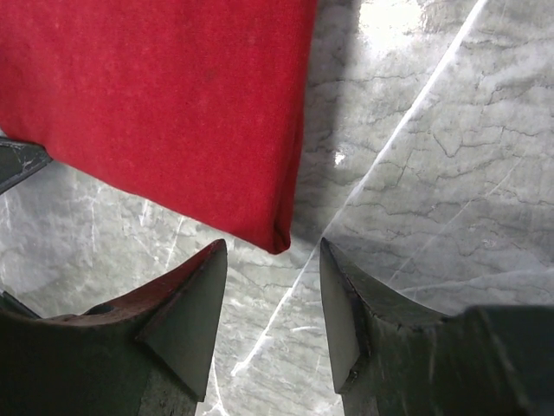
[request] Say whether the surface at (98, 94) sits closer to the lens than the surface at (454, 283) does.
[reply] No
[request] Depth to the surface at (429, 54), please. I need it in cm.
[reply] About 10.9 centimeters
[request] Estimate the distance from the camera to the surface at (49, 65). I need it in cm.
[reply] About 18.0 centimeters
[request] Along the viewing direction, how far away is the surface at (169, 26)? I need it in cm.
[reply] About 12.6 centimeters
